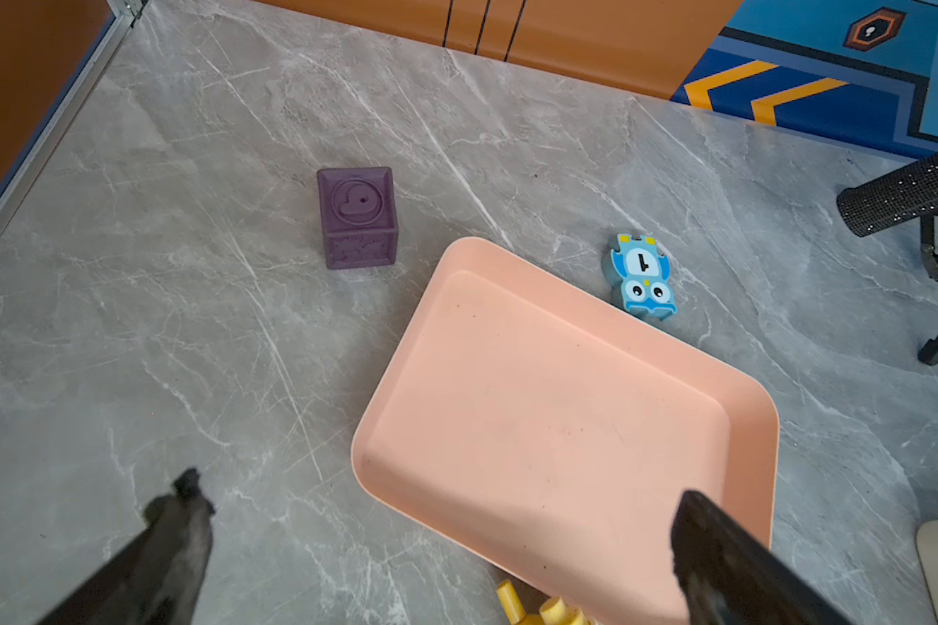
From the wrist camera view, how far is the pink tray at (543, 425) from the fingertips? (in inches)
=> ~10.9 inches
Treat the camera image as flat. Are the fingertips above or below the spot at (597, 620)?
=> above
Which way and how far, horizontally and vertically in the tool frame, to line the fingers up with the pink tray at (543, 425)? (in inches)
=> right 2.8 inches / down 7.1 inches
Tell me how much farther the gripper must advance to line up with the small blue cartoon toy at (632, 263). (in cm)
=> ~29.4 centimeters
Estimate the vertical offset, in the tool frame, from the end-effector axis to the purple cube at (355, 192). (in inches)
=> down 1.4 inches
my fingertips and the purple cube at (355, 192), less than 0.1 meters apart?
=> no
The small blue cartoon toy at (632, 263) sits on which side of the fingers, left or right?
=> right
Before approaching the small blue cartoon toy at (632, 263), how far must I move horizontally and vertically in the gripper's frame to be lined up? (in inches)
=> right 6.2 inches / down 4.1 inches
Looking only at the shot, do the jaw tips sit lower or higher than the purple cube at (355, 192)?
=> lower
